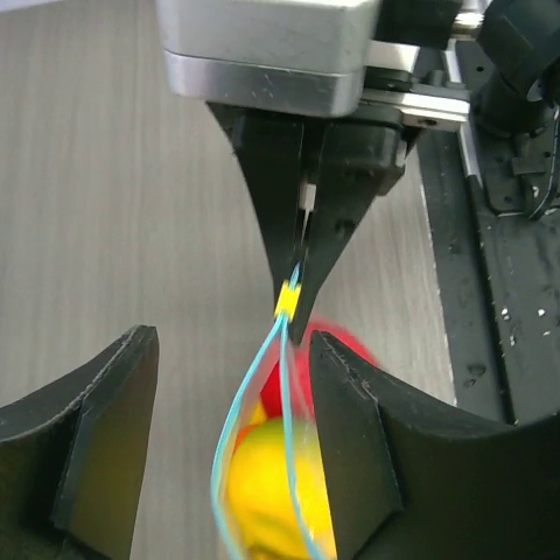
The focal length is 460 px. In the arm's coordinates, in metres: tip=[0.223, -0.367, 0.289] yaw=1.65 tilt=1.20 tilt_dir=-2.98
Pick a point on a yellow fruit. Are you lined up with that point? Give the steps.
Yellow fruit: pixel (260, 504)
Spot straight below the gripper: (301, 395)
Error right in the picture ≈ -0.009 m
Error up in the picture ≈ -0.064 m
Picture right, in the arm's axes = (cos(yaw), sin(yaw)) = (cos(1.65), sin(1.65)) = (-0.079, 0.997)
Picture up, in the arm's axes = (-sin(yaw), cos(yaw)) = (-0.997, -0.079)
Move = error right × picture right + error up × picture up = -0.009 × (-0.079, 0.997) + (-0.064) × (-0.997, -0.079) = (0.065, -0.004) m
Target = tip + move = (0.223, -0.367) + (0.065, -0.004) = (0.288, -0.371) m
Distance to move = √(0.065² + (-0.004)²) = 0.065 m
Lined up (within 0.02 m)? 0.065 ≥ 0.02, so no
